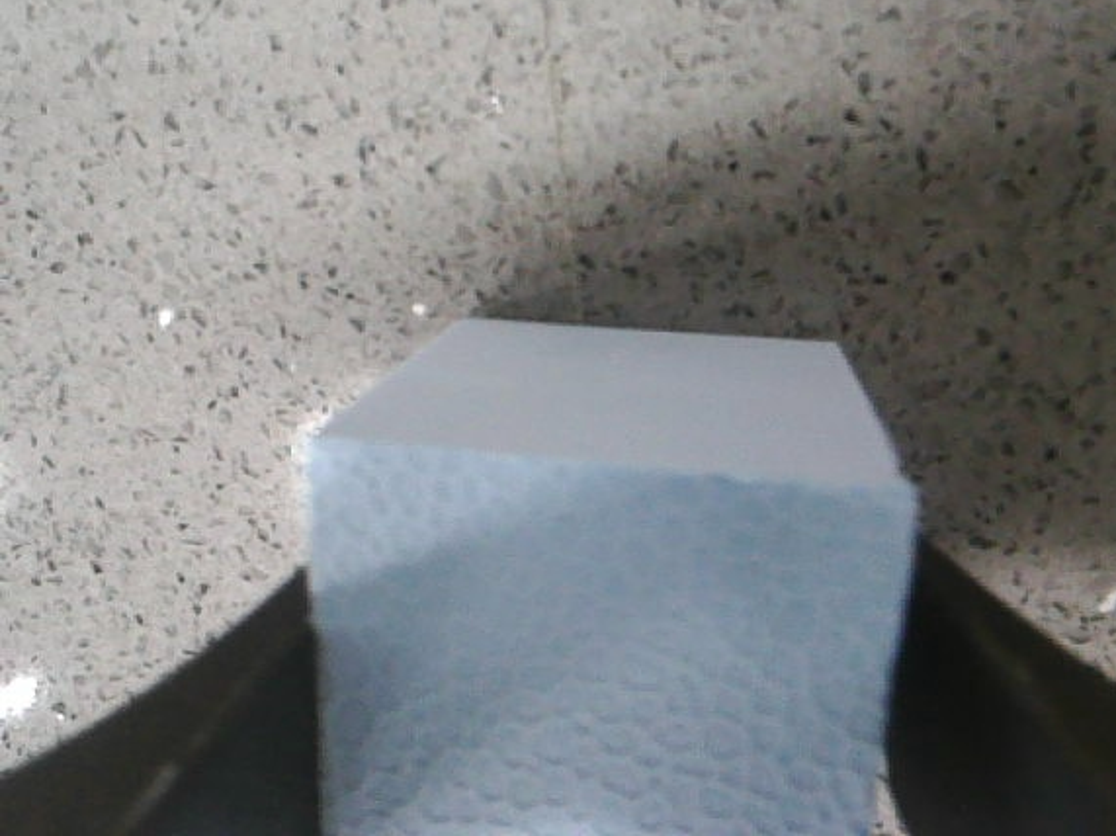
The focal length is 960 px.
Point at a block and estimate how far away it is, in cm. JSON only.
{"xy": [610, 567], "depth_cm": 9.1}
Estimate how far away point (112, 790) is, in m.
0.067
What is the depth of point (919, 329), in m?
0.147
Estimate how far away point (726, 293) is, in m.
0.150
